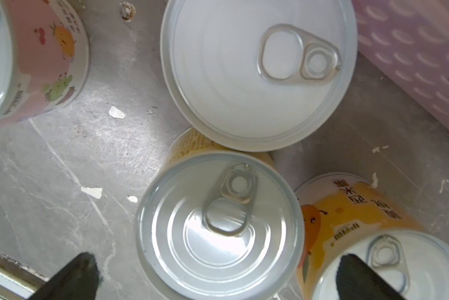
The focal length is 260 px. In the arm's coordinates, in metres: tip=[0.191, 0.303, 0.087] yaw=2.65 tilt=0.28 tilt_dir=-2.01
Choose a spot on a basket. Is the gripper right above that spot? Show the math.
Basket: pixel (415, 41)
Spot straight below the gripper: (214, 231)
Gap right in the picture ≈ 0.073 m
Gap up in the picture ≈ 0.076 m
Picture right, in the arm's axes = (cos(yaw), sin(yaw)) = (cos(2.65), sin(2.65)) = (-0.882, 0.472)
Picture up, in the arm's axes = (-sin(yaw), cos(yaw)) = (-0.472, -0.882)
Move = gap right · picture right + gap up · picture up = 0.073 · (-0.882, 0.472) + 0.076 · (-0.472, -0.882) = (-0.100, -0.033) m
Goal = tip + move = (0.191, 0.303) + (-0.100, -0.033) = (0.091, 0.270) m
Distance to move = √((-0.100)² + (-0.033)²) = 0.105 m
Lined up (within 0.02 m)? 0.105 ≥ 0.02, so no
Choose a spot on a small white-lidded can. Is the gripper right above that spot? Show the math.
Small white-lidded can: pixel (218, 225)
Spot straight below the gripper: (214, 231)
Gap right in the picture ≈ 0.001 m
Gap up in the picture ≈ 0.002 m
Picture right, in the arm's axes = (cos(yaw), sin(yaw)) = (cos(2.65), sin(2.65)) = (-0.882, 0.472)
Picture up, in the arm's axes = (-sin(yaw), cos(yaw)) = (-0.472, -0.882)
Move = gap right · picture right + gap up · picture up = 0.001 · (-0.882, 0.472) + 0.002 · (-0.472, -0.882) = (-0.002, -0.001) m
Goal = tip + move = (0.191, 0.303) + (-0.002, -0.001) = (0.189, 0.302) m
Distance to move = √((-0.002)² + (-0.001)²) = 0.002 m
Lined up (within 0.02 m)? 0.002 < 0.02, so yes
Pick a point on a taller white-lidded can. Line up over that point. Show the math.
Taller white-lidded can: pixel (258, 26)
Spot straight below the gripper: (214, 231)
Gap right in the picture ≈ 0.017 m
Gap up in the picture ≈ 0.083 m
Picture right, in the arm's axes = (cos(yaw), sin(yaw)) = (cos(2.65), sin(2.65)) = (-0.882, 0.472)
Picture up, in the arm's axes = (-sin(yaw), cos(yaw)) = (-0.472, -0.882)
Move = gap right · picture right + gap up · picture up = 0.017 · (-0.882, 0.472) + 0.083 · (-0.472, -0.882) = (-0.054, -0.065) m
Goal = tip + move = (0.191, 0.303) + (-0.054, -0.065) = (0.137, 0.238) m
Distance to move = √((-0.054)² + (-0.065)²) = 0.085 m
Already lined up (within 0.02 m)? 0.085 ≥ 0.02, so no
